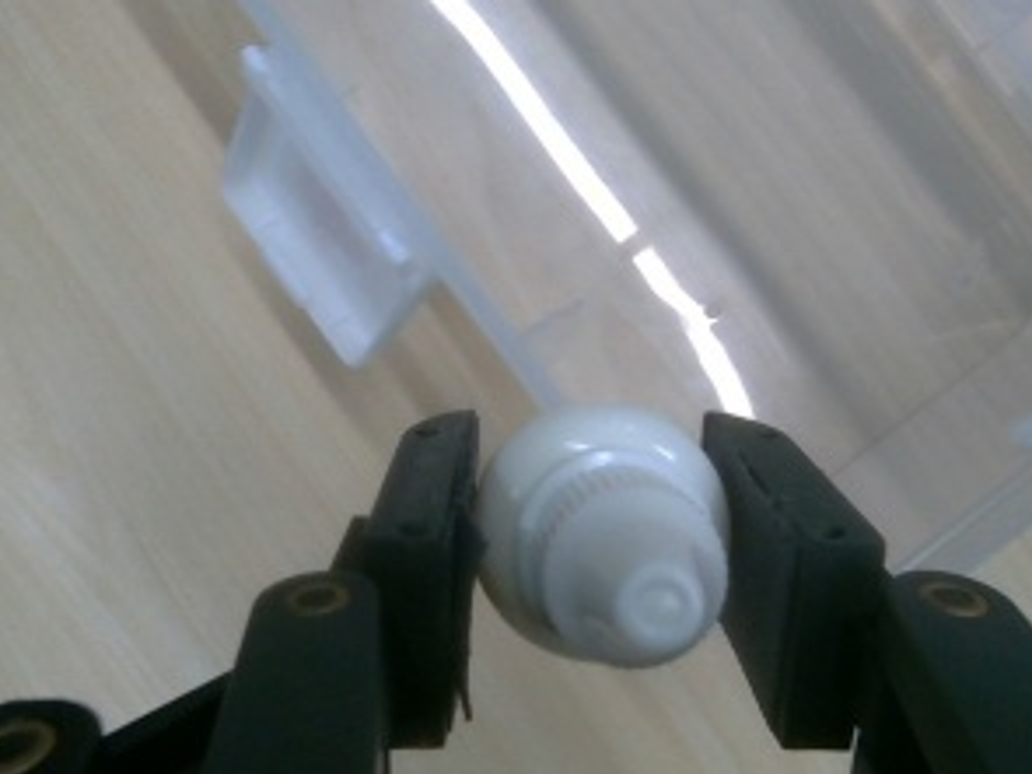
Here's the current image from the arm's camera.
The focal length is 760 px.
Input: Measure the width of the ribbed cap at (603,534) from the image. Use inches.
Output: That'd be about 0.8 in.
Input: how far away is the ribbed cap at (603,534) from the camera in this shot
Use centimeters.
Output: Depth: 7.5 cm.
